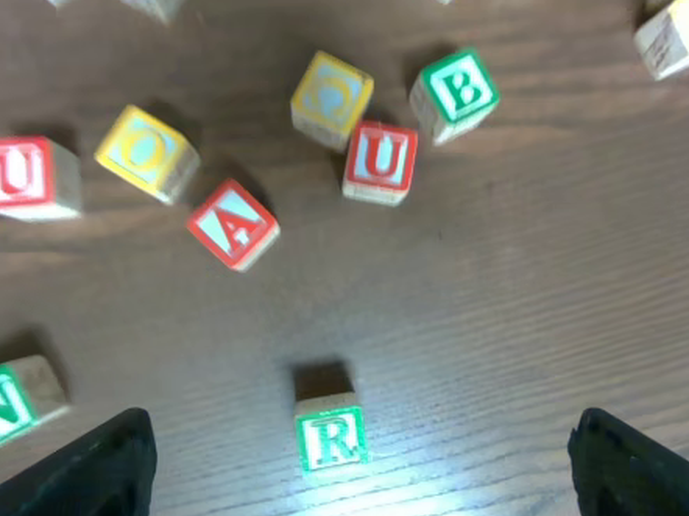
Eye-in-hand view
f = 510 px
Suppose the picture is rotated 270 degrees clockwise. Is the skewed yellow cube located at (145, 151) then in the bottom or top half?
[A] top
[B] bottom
Answer: [B] bottom
If someone wants to set a spoon beside the skewed yellow cube located at (145, 151) on the side opposite the gripper, which side, left or right, in the camera's view should they use?
[A] right
[B] left
Answer: [B] left
Once the photo is flipped top to bottom, which side of the frame holds the red-lettered cube located at (233, 222), right or left?
[A] left
[B] right
Answer: [A] left
